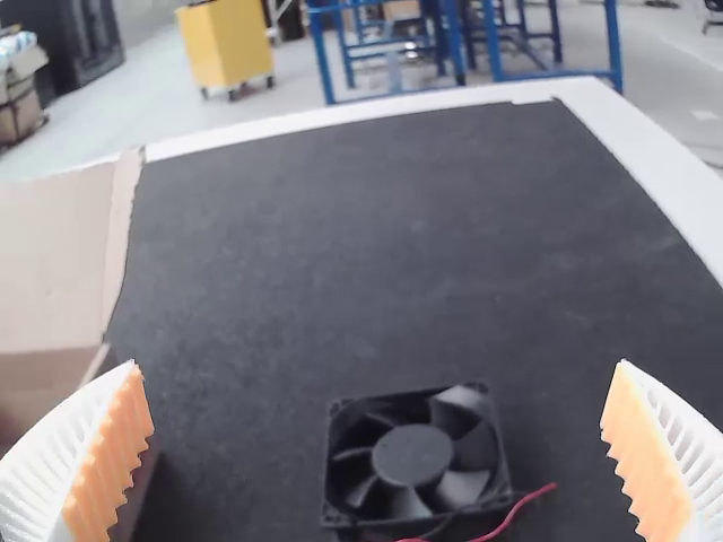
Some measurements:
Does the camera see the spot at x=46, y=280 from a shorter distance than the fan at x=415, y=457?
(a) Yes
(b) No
(b) No
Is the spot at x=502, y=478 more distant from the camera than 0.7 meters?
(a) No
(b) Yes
(a) No
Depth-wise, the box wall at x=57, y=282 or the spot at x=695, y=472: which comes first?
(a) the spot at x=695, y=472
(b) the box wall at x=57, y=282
(a) the spot at x=695, y=472
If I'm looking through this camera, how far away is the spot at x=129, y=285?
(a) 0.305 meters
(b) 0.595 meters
(b) 0.595 meters
